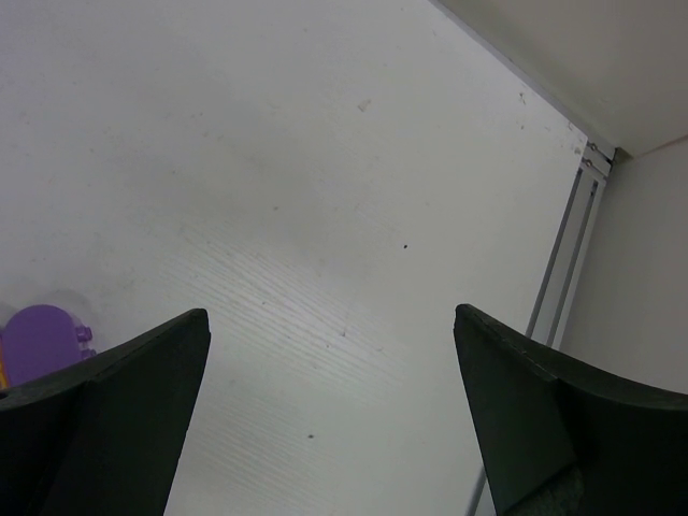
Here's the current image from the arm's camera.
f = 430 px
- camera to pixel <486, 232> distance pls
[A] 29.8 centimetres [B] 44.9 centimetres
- [B] 44.9 centimetres
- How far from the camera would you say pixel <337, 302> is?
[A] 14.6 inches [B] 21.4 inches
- [A] 14.6 inches
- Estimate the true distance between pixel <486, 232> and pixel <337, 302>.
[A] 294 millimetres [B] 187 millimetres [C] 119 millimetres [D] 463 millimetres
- [B] 187 millimetres
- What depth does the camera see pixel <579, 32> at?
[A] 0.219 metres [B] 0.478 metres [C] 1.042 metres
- [B] 0.478 metres
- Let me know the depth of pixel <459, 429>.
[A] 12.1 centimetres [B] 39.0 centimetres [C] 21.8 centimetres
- [B] 39.0 centimetres
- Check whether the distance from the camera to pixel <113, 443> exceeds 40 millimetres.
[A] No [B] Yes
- [B] Yes
